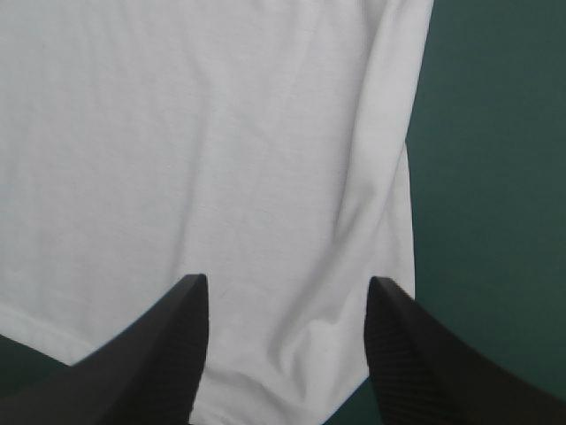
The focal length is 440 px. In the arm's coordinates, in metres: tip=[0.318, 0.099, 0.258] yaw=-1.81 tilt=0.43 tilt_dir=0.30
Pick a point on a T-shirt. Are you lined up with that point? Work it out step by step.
T-shirt: pixel (218, 139)
Where the gripper would land: (342, 242)
Gap right in the picture ≈ -0.088 m
Gap up in the picture ≈ 0.069 m
Picture right, in the arm's axes = (cos(yaw), sin(yaw)) = (cos(-1.81), sin(-1.81)) = (-0.237, -0.972)
Picture up, in the arm's axes = (-sin(yaw), cos(yaw)) = (0.972, -0.237)
Move = gap right · picture right + gap up · picture up = -0.088 · (-0.237, -0.972) + 0.069 · (0.972, -0.237) = (0.088, 0.069) m
New position = tip + move = (0.318, 0.099) + (0.088, 0.069) = (0.406, 0.168) m
Length of the move = √(0.088² + 0.069²) = 0.112 m
Lined up (within 0.02 m)? 0.112 ≥ 0.02, so no
